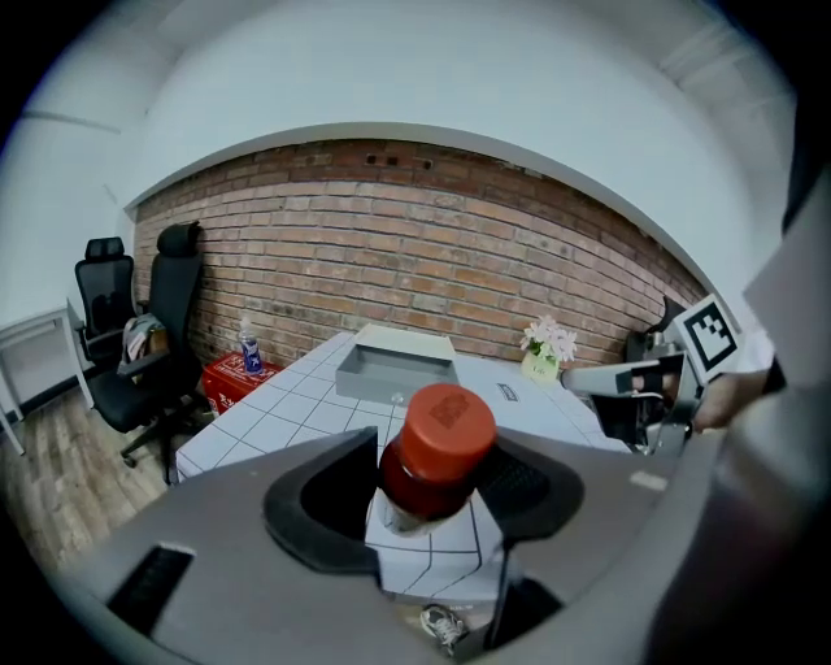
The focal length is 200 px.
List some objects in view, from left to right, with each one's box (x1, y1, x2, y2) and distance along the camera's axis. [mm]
1. gray box: [335, 345, 458, 405], 451 mm
2. white flower pot: [522, 352, 560, 383], 574 mm

